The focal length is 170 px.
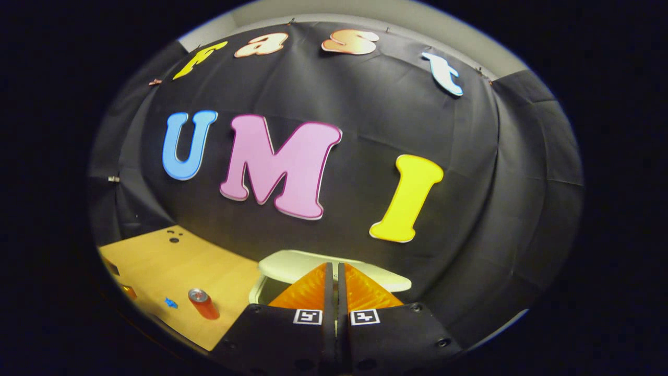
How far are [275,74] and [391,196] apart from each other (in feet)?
1.861

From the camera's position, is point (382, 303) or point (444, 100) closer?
point (382, 303)

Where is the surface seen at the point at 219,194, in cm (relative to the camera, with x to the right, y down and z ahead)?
(-39.3, 0.2, 48.0)

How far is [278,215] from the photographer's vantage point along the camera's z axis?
1.610 ft

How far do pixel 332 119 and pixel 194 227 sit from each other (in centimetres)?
80.5

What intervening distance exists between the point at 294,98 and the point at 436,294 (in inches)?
37.98

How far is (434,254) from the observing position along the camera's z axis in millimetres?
492

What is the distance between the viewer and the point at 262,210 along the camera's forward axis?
0.490 meters

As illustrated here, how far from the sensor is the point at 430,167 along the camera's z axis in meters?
0.420

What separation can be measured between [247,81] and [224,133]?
0.221 meters

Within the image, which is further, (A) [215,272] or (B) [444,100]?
(A) [215,272]

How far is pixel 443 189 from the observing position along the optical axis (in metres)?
0.437

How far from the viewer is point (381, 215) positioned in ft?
1.540

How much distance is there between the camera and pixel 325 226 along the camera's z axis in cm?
49.0

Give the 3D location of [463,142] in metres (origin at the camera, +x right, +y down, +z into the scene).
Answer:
(0.426, -0.188, 0.402)

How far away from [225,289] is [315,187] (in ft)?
1.617

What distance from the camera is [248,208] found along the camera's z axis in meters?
0.491

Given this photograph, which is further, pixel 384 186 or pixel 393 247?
pixel 393 247

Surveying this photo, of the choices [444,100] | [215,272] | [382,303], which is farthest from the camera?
[215,272]

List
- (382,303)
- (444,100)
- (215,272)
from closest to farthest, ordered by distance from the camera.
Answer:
(382,303) → (444,100) → (215,272)

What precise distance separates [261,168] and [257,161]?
0.088ft

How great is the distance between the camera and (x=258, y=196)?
0.473 m

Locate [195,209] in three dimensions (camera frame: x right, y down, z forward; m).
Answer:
(-0.574, 0.074, 0.516)
